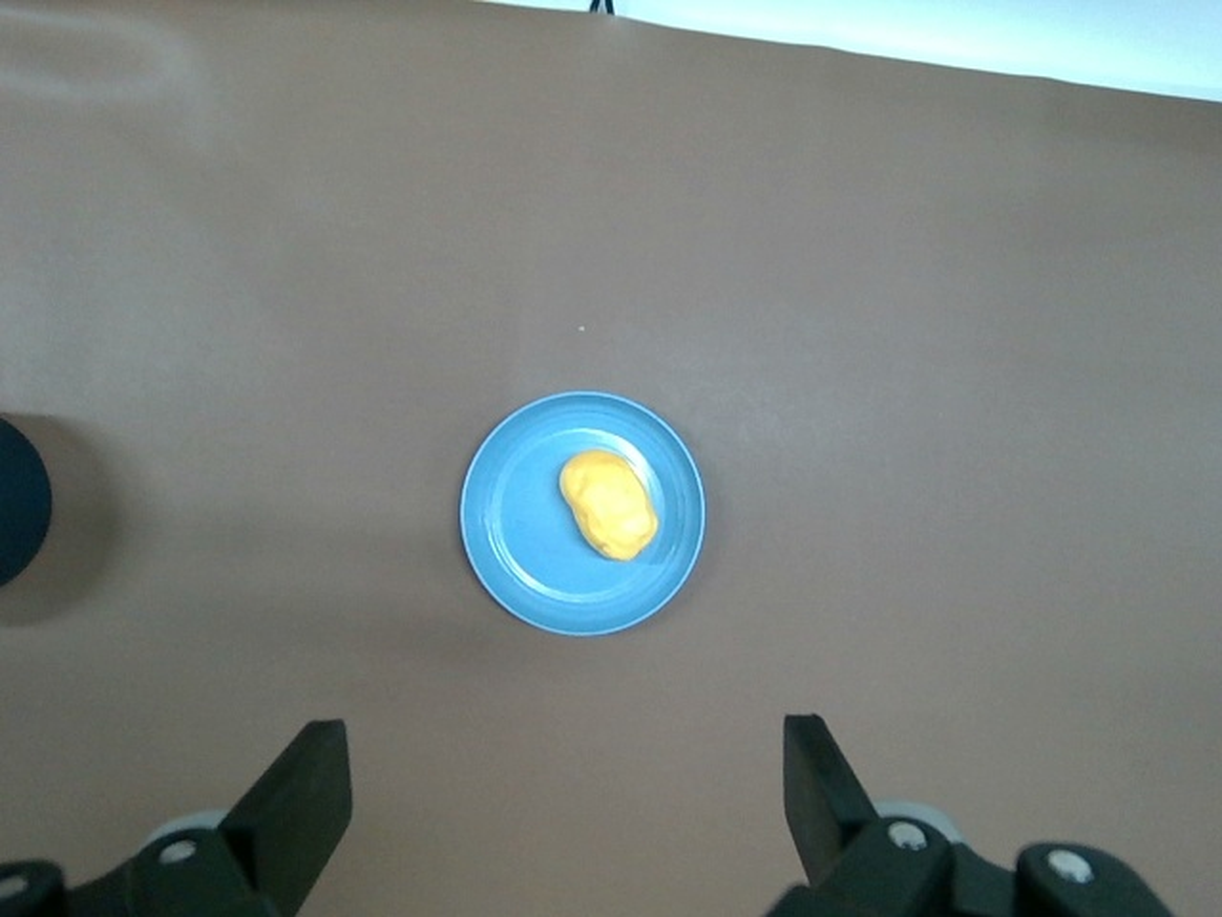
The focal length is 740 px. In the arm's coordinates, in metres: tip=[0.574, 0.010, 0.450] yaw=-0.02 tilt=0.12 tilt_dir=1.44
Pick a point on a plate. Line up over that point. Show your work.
Plate: pixel (527, 549)
Going straight down, the gripper lands at: (590, 540)
Offset right in the image: about -0.052 m
Offset up in the image: about -0.010 m
Image right, in the arm's axes = (cos(yaw), sin(yaw)) = (cos(-0.02), sin(-0.02)) = (1.000, -0.020)
Image up, in the arm's axes = (-sin(yaw), cos(yaw)) = (0.020, 1.000)
Move = offset right * image right + offset up * image up = -0.052 * (1.000, -0.020) + (-0.010) * (0.020, 1.000) = (-0.052, -0.009) m
Target = tip + move = (0.574, 0.010) + (-0.052, -0.009) = (0.522, 0.001) m
Length of the move = sqrt((-0.052)^2 + (-0.009)^2) = 0.053 m
Lined up to begin with (within 0.02 m)? 0.053 >= 0.02, so no
